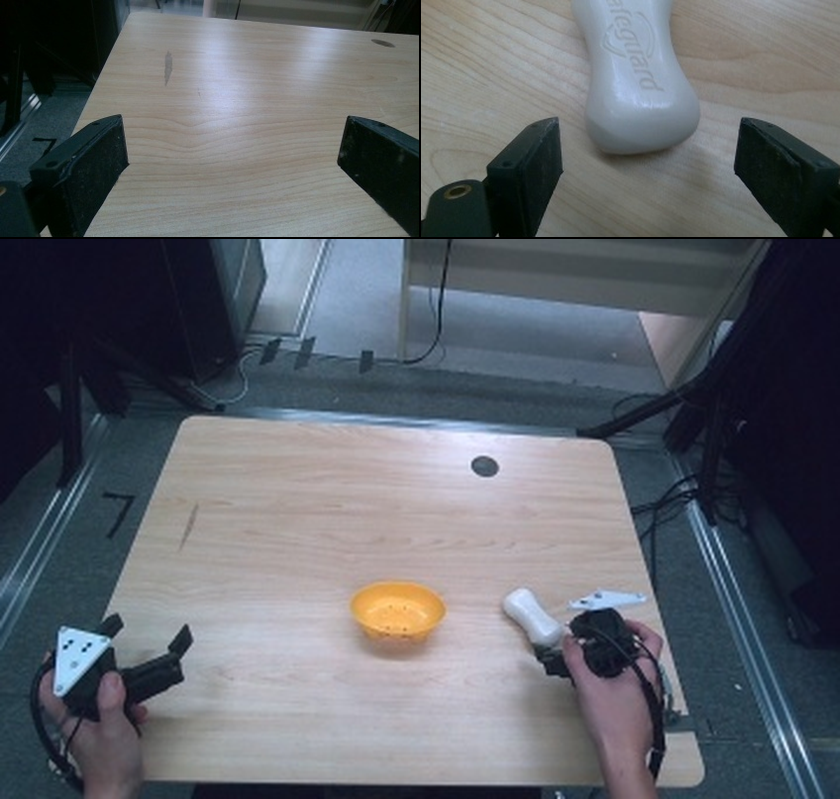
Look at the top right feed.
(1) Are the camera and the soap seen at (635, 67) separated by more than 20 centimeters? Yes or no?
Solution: No.
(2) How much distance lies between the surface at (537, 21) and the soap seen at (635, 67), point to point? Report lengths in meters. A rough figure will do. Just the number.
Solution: 0.08
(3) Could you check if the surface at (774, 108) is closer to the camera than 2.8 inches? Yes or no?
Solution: No.
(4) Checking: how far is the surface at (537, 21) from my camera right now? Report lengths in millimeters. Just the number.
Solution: 148
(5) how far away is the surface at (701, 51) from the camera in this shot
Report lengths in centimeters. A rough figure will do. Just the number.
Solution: 14
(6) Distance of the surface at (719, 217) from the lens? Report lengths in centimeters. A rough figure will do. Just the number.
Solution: 12
